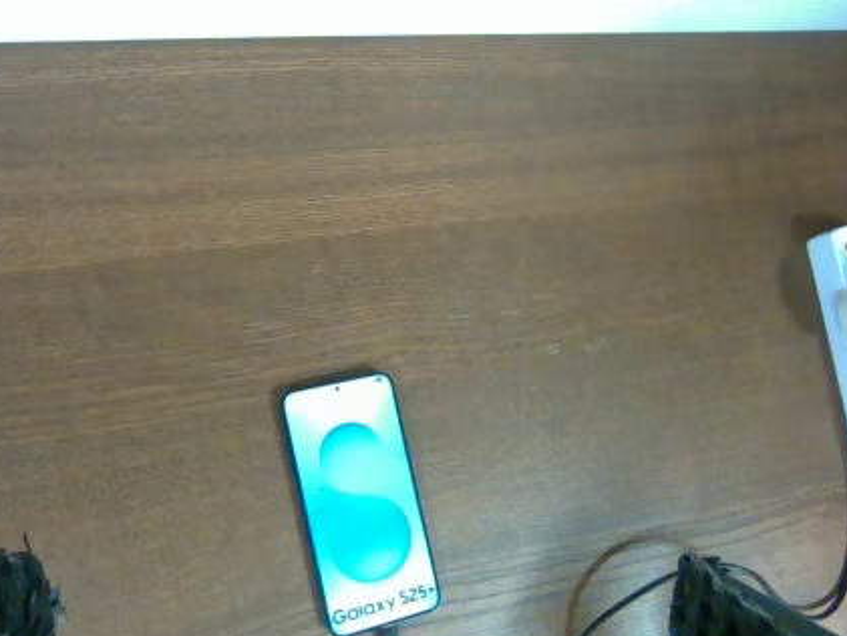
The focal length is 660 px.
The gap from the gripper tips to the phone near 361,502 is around 329 millimetres.
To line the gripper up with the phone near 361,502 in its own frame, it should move 8 millimetres to the left and 192 millimetres down.
